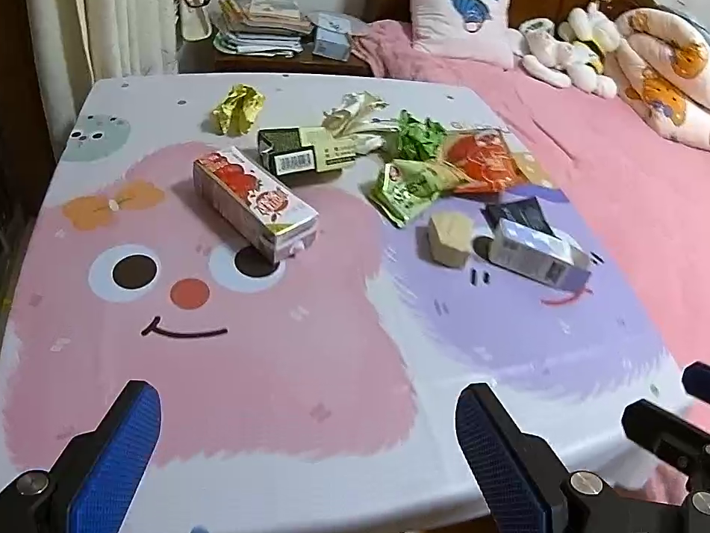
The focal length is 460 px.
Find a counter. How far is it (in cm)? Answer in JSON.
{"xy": [213, 396], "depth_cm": 33.2}
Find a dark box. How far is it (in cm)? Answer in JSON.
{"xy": [300, 149], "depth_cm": 48.2}
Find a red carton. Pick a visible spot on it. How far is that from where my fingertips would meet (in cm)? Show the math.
Where the fingertips would meet: at (307, 387), depth ~ 13.1 cm
Red carton: at (254, 205), depth ~ 42.4 cm
Forward = object depth - fingertip depth = 42.4 - 13.1 = 29.3 cm
Right of the fingertips ~ -5.0 cm
Down from the fingertips ~ -9.3 cm
Distance = sqrt(forward**2 + right**2 + down**2) = sqrt(29.3**2 + (-5.0)**2 + (-9.3)**2) = 31.1 cm
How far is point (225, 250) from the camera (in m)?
0.436
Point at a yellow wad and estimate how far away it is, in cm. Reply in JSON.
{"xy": [238, 108], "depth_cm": 57.0}
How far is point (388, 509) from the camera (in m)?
0.287
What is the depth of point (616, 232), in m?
0.809
